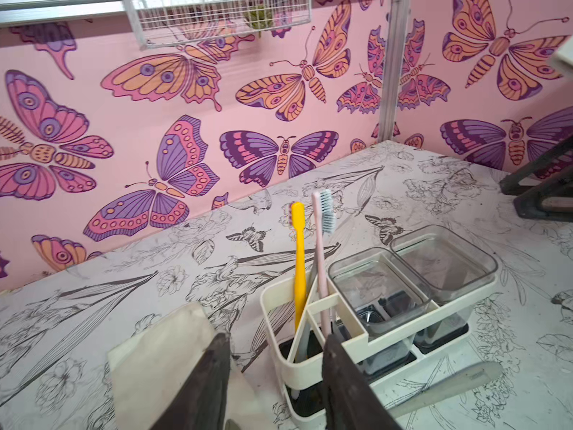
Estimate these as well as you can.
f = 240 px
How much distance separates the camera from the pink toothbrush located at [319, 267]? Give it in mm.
242 mm.
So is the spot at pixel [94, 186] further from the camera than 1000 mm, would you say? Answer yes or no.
No.
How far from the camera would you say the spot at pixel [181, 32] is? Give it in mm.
451 mm.
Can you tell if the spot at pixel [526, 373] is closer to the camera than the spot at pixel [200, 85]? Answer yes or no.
Yes.
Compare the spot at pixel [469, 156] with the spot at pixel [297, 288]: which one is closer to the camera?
The spot at pixel [297, 288].
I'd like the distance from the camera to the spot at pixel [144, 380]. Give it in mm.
285 mm.
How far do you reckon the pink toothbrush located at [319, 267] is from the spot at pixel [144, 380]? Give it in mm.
248 mm.
